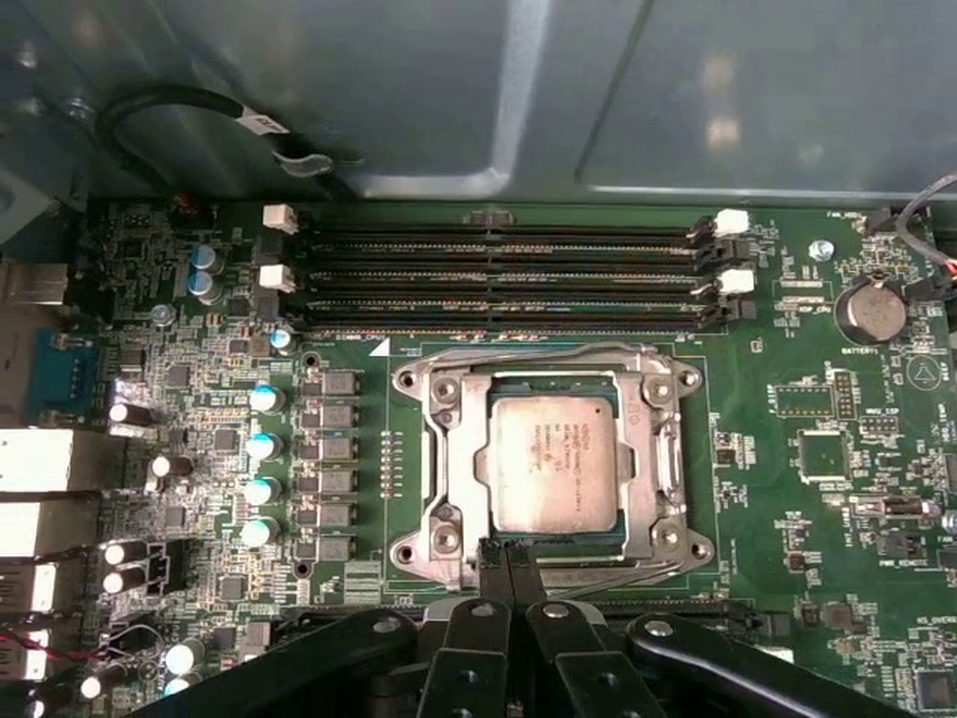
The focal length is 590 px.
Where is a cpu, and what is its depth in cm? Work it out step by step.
Location: (554, 465)
Edge pixels: (551, 397), (551, 533)
Span in pixels = 533 - 397 = 136 px
Real span ≈ 4.3 cm
Depth = focal length · real span / span in pixels = 590 · 4.3 / 136 = 18.7 cm
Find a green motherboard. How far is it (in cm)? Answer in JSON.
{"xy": [808, 510], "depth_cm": 19.6}
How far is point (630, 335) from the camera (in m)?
0.204
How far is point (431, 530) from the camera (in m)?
0.186
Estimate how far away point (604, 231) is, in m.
0.207
